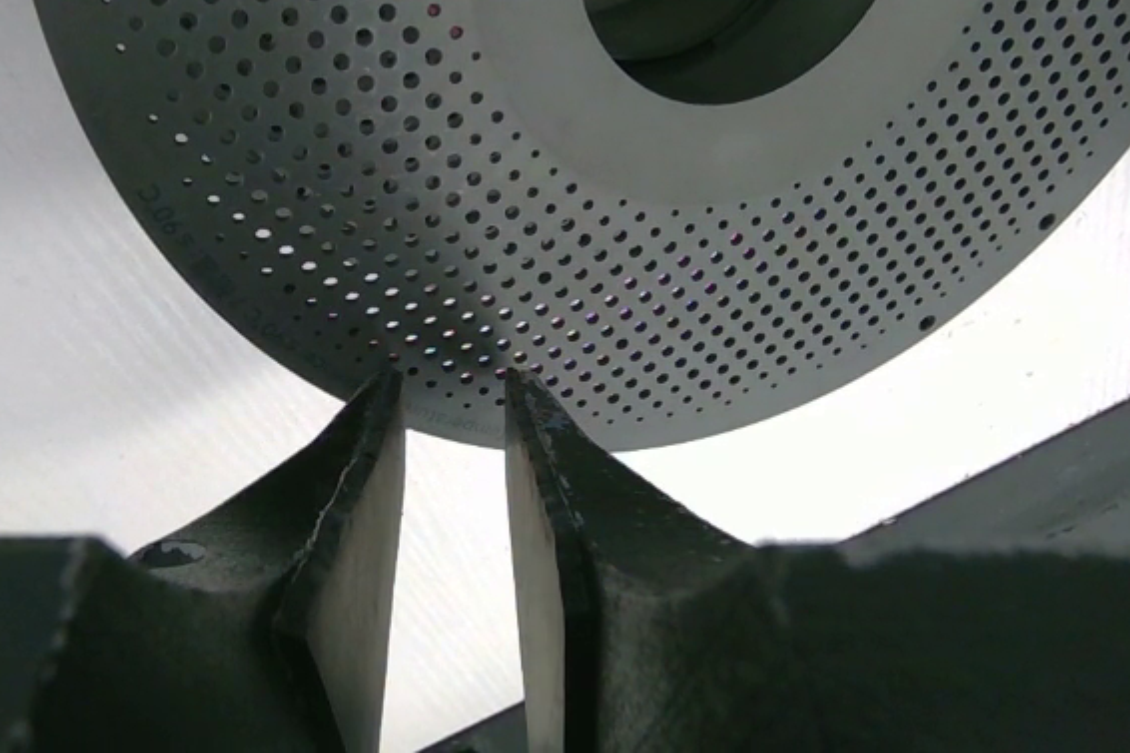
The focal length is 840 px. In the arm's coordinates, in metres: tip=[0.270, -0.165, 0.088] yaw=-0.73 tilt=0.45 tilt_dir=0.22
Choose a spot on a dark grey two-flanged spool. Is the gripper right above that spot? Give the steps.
Dark grey two-flanged spool: pixel (436, 204)
Spot straight below the gripper: (447, 368)
Gap right in the image ≈ -0.002 m
Gap up in the image ≈ 0.034 m
Image right, in the arm's axes = (cos(yaw), sin(yaw)) = (cos(-0.73), sin(-0.73)) = (0.745, -0.667)
Image up, in the arm's axes = (-sin(yaw), cos(yaw)) = (0.667, 0.745)
Move = gap right × image right + gap up × image up = -0.002 × (0.745, -0.667) + 0.034 × (0.667, 0.745) = (0.021, 0.027) m
Goal = tip + move = (0.270, -0.165) + (0.021, 0.027) = (0.291, -0.138) m
Distance to move = √(0.021² + 0.027²) = 0.034 m
Lined up (within 0.02 m)? 0.034 ≥ 0.02, so no
